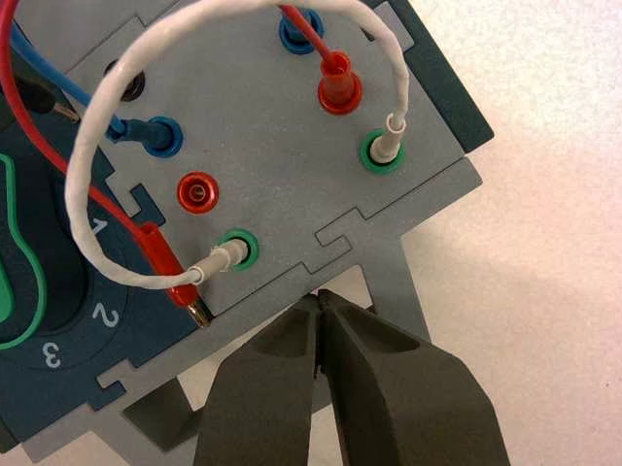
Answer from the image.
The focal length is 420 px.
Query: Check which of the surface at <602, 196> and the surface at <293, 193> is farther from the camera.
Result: the surface at <602, 196>
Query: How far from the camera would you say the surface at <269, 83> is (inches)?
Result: around 5.0 inches
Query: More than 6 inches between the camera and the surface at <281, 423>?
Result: no
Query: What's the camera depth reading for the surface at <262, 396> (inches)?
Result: around 2.8 inches
